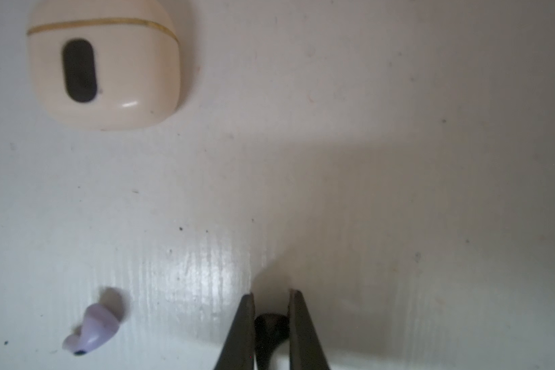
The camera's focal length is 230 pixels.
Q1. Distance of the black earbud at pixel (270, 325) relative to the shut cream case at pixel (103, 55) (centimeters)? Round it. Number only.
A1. 11

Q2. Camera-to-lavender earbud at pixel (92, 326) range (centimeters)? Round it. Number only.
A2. 10

